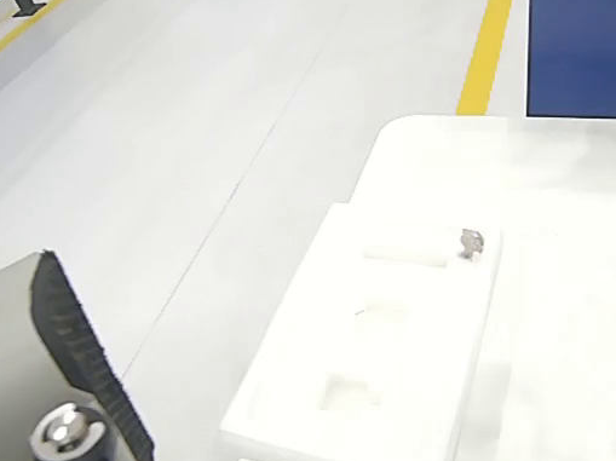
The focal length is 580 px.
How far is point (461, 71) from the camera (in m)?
2.02
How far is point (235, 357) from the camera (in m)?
1.37
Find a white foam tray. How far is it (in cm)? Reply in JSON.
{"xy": [355, 386], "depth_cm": 52.4}
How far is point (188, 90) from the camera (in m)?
2.21
